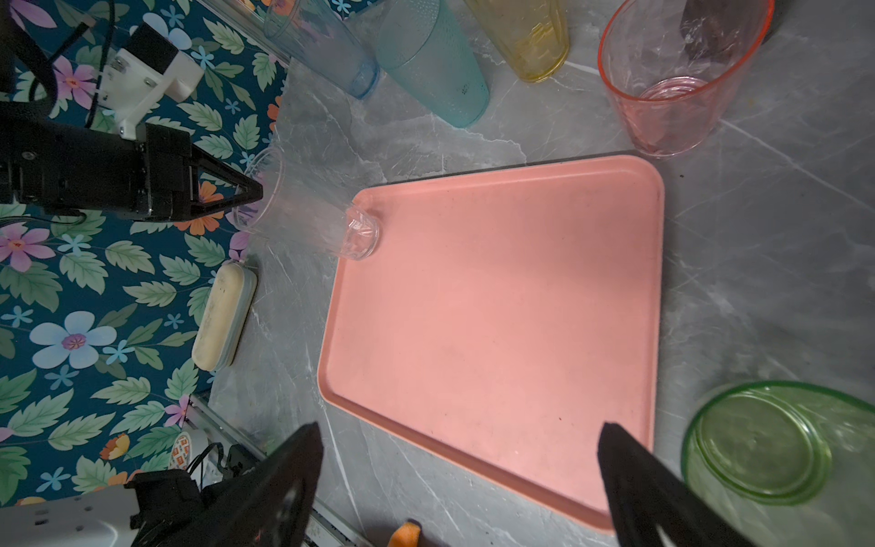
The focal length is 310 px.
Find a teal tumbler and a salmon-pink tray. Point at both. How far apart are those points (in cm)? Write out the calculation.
Teal tumbler: at (424, 52), depth: about 26.5 cm
Salmon-pink tray: at (490, 343), depth: about 30.0 cm
Difference in the image plane: about 25.0 cm
Depth difference = 30.0 - 26.5 = 3.5 cm
Distance = sqrt(difference in the image plane^2 + depth difference^2) = sqrt(25.0^2 + 3.5^2) = 25.2 cm
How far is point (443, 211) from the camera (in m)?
0.36
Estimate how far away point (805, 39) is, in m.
0.21
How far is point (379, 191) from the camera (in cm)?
42.6
